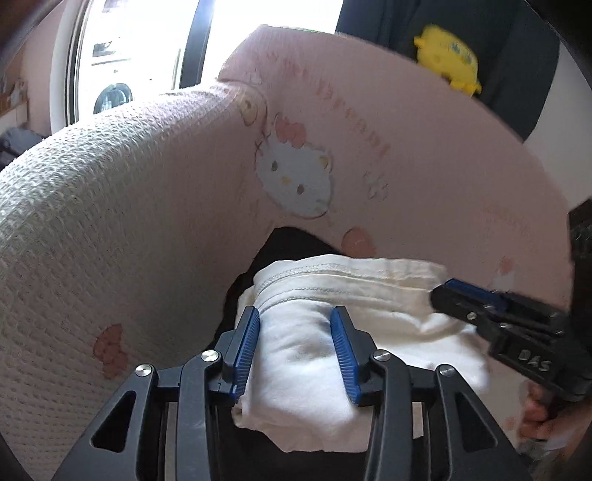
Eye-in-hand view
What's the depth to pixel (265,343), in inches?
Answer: Pixel (265,343) sits about 4.3in away.
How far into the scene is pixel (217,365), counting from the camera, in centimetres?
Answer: I'd estimate 7.4cm.
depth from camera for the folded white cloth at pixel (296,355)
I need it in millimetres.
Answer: Depth: 100mm.
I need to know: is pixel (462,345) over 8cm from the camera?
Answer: yes
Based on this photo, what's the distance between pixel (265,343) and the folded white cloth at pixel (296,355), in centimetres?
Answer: ~1.8cm
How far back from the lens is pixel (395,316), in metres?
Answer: Estimated at 0.128m.
